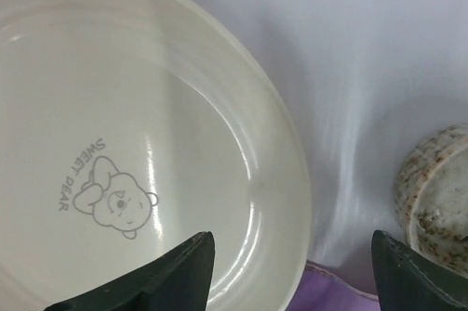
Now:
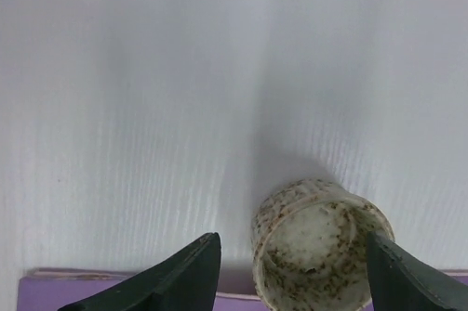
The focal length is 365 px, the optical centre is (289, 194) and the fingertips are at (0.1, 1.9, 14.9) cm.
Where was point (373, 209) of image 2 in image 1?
out of view
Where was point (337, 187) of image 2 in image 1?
out of view
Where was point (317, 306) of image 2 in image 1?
out of view
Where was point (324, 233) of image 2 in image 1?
out of view
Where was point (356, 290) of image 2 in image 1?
out of view
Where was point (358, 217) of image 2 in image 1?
out of view
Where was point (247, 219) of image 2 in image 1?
[388, 179]
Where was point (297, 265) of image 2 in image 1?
[450, 230]
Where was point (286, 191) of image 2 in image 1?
[436, 138]
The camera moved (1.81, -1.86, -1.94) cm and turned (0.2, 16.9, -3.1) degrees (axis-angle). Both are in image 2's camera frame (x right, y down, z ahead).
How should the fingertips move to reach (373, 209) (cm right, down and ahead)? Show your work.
In image 1: out of view, so can't triangulate
Depth ≈ 17.3 cm
Right of the camera = (x - centre x) * depth / focal length = (373 - 289) * 17.3 / 365 = 4.0 cm
Down from the camera = (y - centre y) * depth / focal length = (209 - 194) * 17.3 / 365 = 0.7 cm
Offset = (right, down, depth) - fingertips = (4.0, 0.7, 17.3) - (0.1, 1.9, 14.9) = (3.9, -1.2, 2.4) cm
Between the fingers? no
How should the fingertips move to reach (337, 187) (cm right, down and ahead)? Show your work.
In image 1: out of view, so can't triangulate
Depth ≈ 18.9 cm
Right of the camera = (x - centre x) * depth / focal length = (337 - 289) * 18.9 / 365 = 2.5 cm
Down from the camera = (y - centre y) * depth / focal length = (187 - 194) * 18.9 / 365 = -0.4 cm
Offset = (right, down, depth) - fingertips = (2.5, -0.4, 18.9) - (0.1, 1.9, 14.9) = (2.4, -2.3, 4.0) cm
Between the fingers? no
